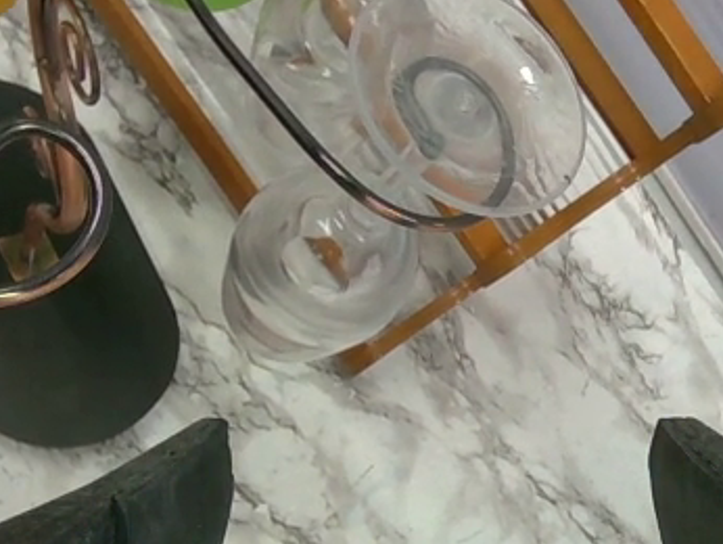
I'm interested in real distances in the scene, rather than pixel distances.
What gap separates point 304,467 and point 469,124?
1.115ft

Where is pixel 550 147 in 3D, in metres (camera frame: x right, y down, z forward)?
(0.051, -0.034, 0.220)

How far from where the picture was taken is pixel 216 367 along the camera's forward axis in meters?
0.52

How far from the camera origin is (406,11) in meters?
0.22

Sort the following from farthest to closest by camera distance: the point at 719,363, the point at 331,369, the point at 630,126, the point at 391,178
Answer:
the point at 719,363, the point at 331,369, the point at 630,126, the point at 391,178

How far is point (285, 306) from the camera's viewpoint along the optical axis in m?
0.30

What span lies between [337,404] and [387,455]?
0.05 metres

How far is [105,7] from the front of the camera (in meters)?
0.54

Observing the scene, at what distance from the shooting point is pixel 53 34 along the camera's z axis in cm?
31.7

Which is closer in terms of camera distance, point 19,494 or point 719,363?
point 19,494

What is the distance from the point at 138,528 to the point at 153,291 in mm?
403

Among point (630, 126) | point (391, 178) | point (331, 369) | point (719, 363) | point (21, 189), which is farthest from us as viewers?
point (719, 363)

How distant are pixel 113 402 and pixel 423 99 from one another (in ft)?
1.06

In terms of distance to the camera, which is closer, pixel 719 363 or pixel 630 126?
pixel 630 126

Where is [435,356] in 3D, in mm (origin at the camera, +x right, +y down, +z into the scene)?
(51, 58, 558)

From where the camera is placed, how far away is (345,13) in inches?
13.10

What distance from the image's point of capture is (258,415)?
514 mm

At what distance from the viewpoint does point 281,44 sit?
347mm

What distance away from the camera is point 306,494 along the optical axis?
1.664 feet

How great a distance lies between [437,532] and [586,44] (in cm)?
31.3

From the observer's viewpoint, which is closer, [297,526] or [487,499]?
[297,526]

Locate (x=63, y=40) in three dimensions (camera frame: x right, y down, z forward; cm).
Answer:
(-10.4, -8.1, 31.4)
